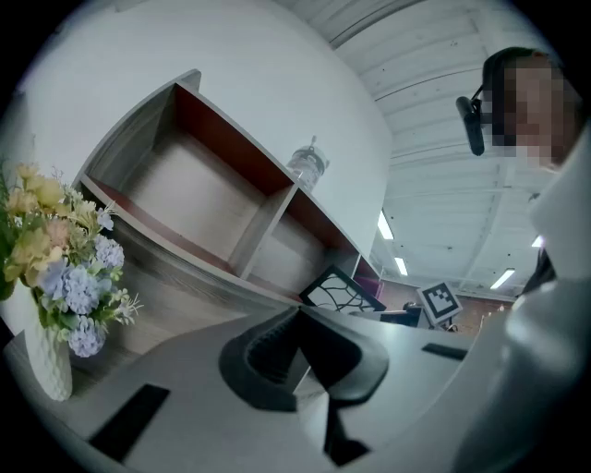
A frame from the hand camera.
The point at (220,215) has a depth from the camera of 30.6 centimeters.
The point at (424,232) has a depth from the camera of 219.0 centimeters.
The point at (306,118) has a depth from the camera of 44.4 centimeters.
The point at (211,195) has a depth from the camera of 29.0 centimeters.
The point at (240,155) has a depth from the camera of 25.4 centimeters.
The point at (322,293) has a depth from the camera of 29.3 centimeters.
